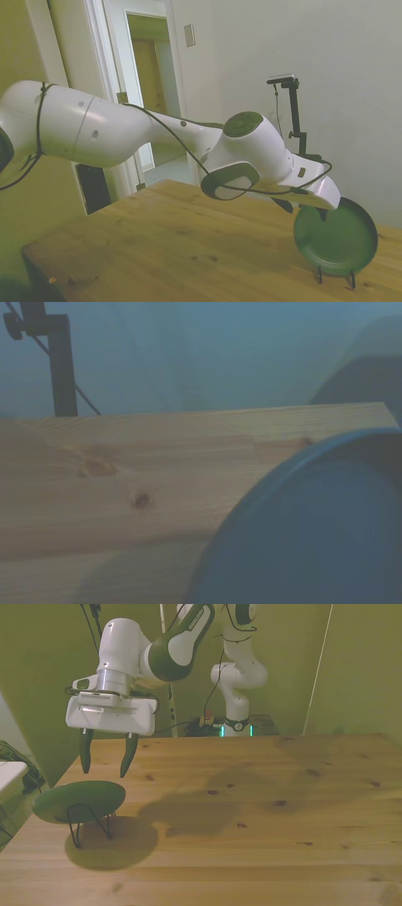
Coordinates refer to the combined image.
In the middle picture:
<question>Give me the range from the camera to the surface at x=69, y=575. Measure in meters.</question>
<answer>approximately 0.318 m</answer>
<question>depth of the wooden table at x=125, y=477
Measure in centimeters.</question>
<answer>approximately 38.4 cm</answer>
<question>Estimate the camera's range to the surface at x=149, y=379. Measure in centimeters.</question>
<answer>approximately 76.9 cm</answer>
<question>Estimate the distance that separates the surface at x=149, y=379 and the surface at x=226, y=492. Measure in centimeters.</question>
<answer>approximately 44.8 cm</answer>
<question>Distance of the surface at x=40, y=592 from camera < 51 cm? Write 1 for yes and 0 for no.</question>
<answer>1</answer>
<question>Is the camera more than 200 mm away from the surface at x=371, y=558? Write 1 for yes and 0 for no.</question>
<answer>1</answer>
